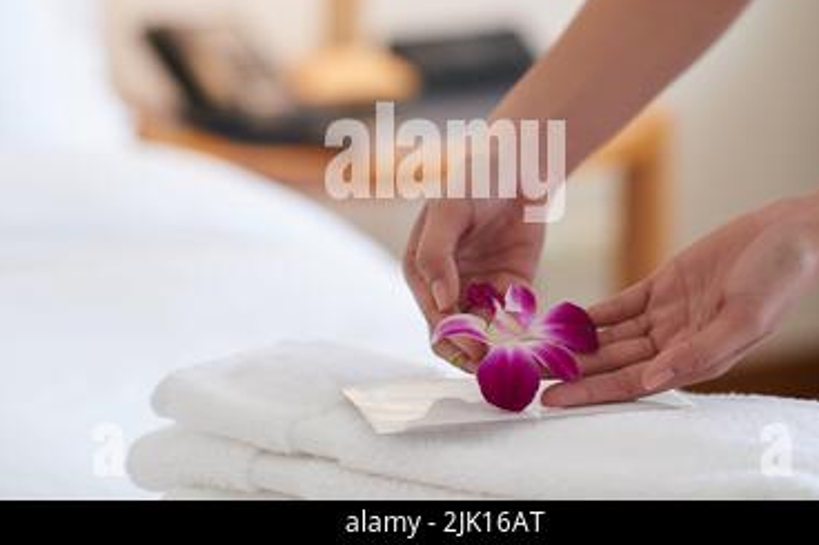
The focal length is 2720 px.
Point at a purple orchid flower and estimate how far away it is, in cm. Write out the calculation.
Location: (519, 341)
Endpoints: (437, 325), (597, 348)
Size in pixels = √((597 − 437)² + (348 − 325)²) = 162 px
True size ≈ 7.3 cm
Depth = focal length × true size / size in pixels = 2720 × 7.3 / 162 = 122.6 cm
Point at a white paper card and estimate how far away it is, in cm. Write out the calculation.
Location: (468, 405)
Endpoints: (343, 392), (691, 405)
Size in pixels = √((691 − 343)² + (405 − 392)²) = 348 px
True size ≈ 15.4 cm
Depth = focal length × true size / size in pixels = 2720 × 15.4 / 348 = 120.4 cm
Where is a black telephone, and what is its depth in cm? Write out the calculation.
Location: (232, 85)
Endpoints: (145, 30), (321, 143)
Size in pixels = √((321 − 145)² + (143 − 30)²) = 209 px
True size ≈ 19.3 cm
Depth = focal length × true size / size in pixels = 2720 × 19.3 / 209 = 251.2 cm
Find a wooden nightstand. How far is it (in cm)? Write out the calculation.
Location: (613, 156)
Endpoints: (141, 134), (666, 196)
Size in pixels = √((666 − 141)² + (196 − 134)²) = 529 px
True size ≈ 50.7 cm
Depth = focal length × true size / size in pixels = 2720 × 50.7 / 529 = 260.7 cm
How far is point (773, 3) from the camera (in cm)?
294.6
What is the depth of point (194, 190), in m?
1.843
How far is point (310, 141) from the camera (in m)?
2.439
